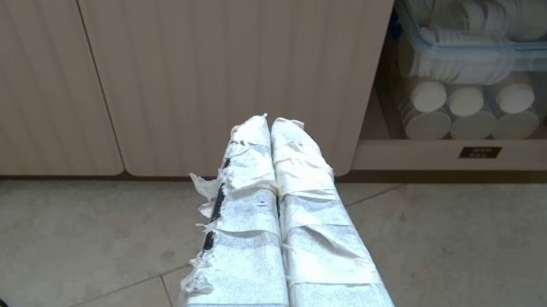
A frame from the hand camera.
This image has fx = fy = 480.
How far off is the spot at (476, 1) from whoever took this picture? Answer in cm. Format: JSON
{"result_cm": 90.0}

Next: the spot at (460, 180) or the spot at (26, 89), which is closer to the camera? Format: JSON
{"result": "spot at (26, 89)"}

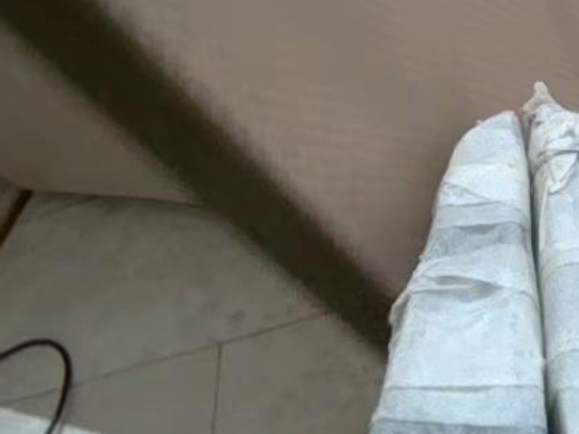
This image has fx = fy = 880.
How far off is the spot at (228, 354) from whoever took this picture? Answer in cm. Format: JSON
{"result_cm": 119.8}

